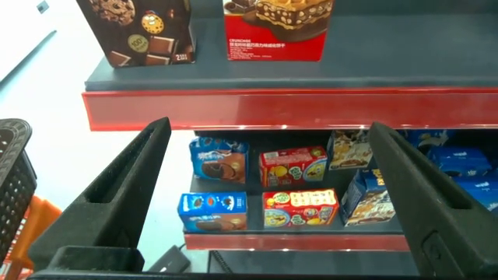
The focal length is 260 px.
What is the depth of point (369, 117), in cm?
25.1
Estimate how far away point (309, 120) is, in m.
0.253
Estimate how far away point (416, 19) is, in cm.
31.9
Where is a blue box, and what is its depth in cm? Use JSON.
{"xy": [220, 155], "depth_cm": 58.2}
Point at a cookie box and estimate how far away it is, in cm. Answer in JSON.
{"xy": [296, 207], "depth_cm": 50.2}
